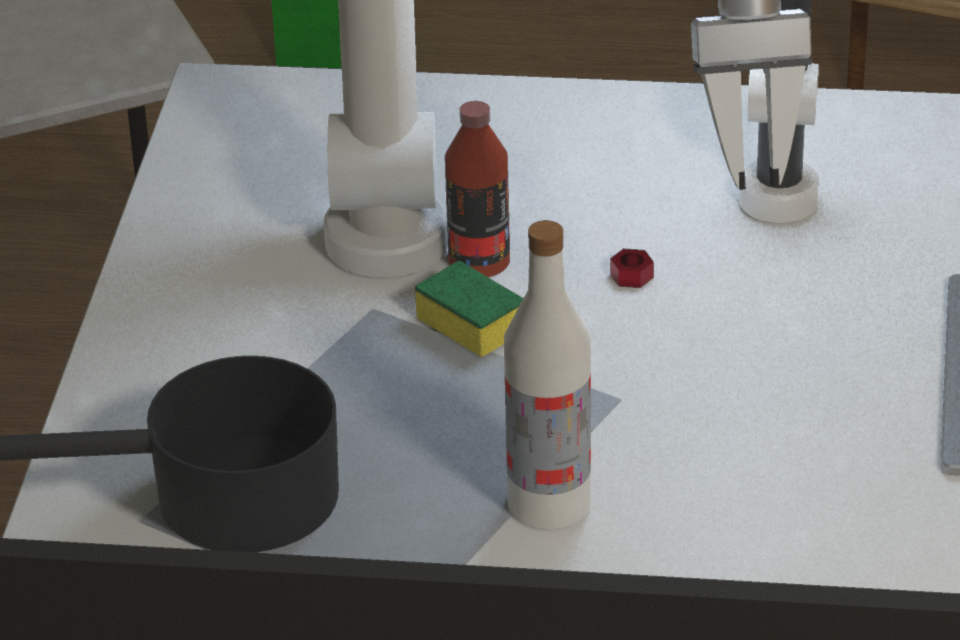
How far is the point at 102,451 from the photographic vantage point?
2.618 meters

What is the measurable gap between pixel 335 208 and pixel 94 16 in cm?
143.3

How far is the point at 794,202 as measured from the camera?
3.019 m

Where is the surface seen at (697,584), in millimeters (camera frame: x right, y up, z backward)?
(157, -191, -2132)

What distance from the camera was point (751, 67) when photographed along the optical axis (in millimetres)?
2487

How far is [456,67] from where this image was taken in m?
5.026

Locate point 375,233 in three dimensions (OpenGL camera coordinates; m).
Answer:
(-0.105, 0.087, -2.974)

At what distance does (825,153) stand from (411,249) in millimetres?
483

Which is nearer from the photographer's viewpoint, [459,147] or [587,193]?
[459,147]

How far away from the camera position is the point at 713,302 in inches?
115.40

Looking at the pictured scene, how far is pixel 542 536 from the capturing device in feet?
8.705

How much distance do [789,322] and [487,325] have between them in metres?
0.302

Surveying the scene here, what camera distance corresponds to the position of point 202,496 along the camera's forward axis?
8.557 ft

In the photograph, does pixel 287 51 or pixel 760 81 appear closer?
pixel 760 81

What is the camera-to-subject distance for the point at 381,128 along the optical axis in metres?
2.907

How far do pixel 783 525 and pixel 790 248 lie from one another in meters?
0.432

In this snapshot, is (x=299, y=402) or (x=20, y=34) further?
(x=20, y=34)
